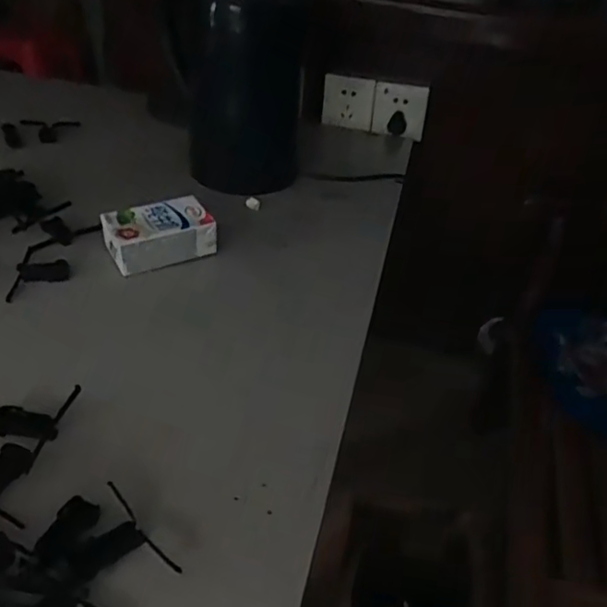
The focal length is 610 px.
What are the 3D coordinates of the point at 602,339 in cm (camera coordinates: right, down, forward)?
(47.9, 5.8, 97.3)

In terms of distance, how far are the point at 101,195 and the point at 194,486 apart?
1.712 feet

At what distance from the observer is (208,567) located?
0.392 metres

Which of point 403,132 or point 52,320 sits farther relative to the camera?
point 403,132

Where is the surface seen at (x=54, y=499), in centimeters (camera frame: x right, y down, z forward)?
(-17.0, 13.4, 41.5)

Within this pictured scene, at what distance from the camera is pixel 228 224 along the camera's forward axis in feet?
2.347

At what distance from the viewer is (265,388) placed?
0.646 m

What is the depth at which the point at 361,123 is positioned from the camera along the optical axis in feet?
3.473

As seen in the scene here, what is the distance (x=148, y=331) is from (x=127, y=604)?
0.304m

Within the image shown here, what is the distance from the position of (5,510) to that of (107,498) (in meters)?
0.067

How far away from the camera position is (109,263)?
652 mm

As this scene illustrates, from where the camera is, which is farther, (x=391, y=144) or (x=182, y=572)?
(x=391, y=144)

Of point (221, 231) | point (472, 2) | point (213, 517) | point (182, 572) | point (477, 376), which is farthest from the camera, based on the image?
point (477, 376)

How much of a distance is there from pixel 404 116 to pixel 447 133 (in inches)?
5.05

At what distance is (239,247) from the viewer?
0.706 meters

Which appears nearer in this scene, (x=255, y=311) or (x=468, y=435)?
(x=255, y=311)

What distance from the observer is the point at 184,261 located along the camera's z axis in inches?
26.25

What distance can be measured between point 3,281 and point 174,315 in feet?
0.572

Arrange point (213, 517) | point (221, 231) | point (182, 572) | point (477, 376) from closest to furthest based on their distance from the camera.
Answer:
point (182, 572), point (213, 517), point (221, 231), point (477, 376)

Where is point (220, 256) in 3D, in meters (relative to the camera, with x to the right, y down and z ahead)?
(-0.093, -0.053, 0.688)

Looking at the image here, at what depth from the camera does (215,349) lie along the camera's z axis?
2.082ft

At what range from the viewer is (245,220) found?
74.8cm

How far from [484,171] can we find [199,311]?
882 mm
